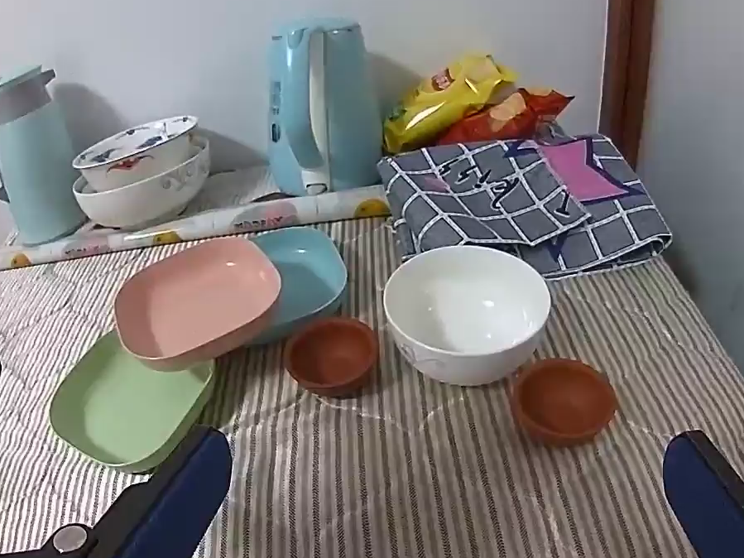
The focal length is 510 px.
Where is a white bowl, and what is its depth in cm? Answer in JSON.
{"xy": [468, 309], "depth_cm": 41.5}
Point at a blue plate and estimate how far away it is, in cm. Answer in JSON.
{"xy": [311, 268], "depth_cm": 48.3}
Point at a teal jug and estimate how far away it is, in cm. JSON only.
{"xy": [31, 141], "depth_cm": 48.2}
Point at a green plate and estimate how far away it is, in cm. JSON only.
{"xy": [117, 410], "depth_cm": 35.0}
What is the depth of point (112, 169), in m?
0.49
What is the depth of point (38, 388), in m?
0.37
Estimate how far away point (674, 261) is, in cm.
68.6
